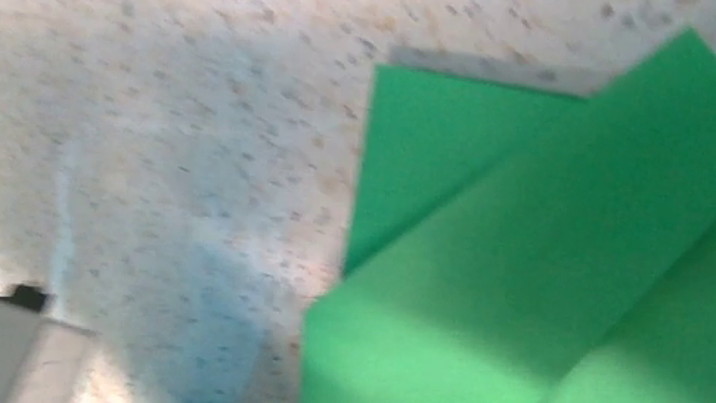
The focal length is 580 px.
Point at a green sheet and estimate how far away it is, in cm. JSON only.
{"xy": [448, 335], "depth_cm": 12.8}
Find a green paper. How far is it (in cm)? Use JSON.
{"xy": [439, 129], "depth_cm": 12.4}
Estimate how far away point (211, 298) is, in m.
0.188
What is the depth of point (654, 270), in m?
0.098
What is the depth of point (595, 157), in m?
0.102
